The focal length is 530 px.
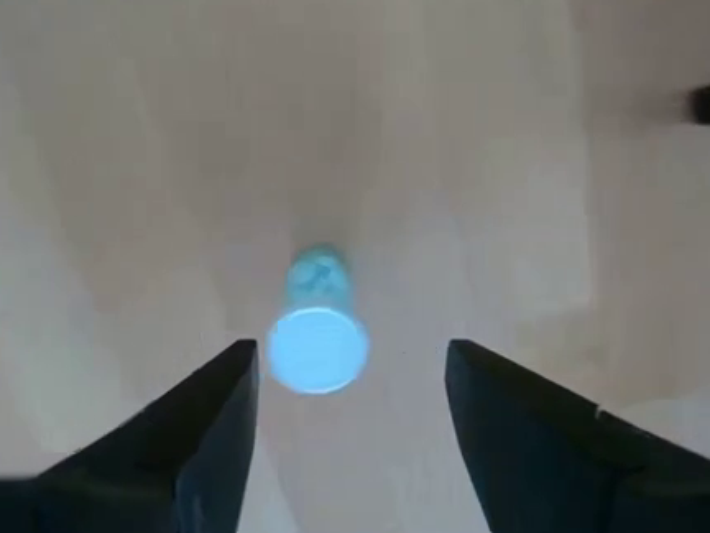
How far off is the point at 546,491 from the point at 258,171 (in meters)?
0.149

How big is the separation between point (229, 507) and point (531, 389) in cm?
4.9

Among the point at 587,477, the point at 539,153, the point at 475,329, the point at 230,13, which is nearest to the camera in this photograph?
the point at 587,477

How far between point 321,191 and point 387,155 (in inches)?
1.06

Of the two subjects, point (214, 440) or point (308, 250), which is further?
point (308, 250)

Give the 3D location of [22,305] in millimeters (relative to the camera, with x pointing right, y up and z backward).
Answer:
(-137, -16, -206)

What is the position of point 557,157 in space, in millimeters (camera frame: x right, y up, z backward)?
(71, 39, -196)

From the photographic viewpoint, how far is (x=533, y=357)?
0.222 m

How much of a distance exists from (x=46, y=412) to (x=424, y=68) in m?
0.211

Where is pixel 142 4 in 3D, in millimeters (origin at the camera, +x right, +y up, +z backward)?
(-72, 88, -172)

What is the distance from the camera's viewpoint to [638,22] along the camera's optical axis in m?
0.182

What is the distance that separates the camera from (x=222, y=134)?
0.187 meters

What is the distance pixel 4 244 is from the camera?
19.7cm

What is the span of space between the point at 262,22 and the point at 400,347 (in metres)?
0.132

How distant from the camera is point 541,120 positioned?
0.192 metres

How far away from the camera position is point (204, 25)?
17.5 centimetres

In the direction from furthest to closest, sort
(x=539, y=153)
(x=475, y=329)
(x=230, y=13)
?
1. (x=475, y=329)
2. (x=539, y=153)
3. (x=230, y=13)

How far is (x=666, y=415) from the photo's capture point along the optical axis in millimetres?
234

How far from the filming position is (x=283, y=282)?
0.207 metres

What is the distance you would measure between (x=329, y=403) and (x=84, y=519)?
19.6 cm

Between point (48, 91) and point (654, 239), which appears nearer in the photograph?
point (48, 91)

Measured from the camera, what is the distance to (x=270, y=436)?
231 mm

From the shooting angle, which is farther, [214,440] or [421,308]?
[421,308]
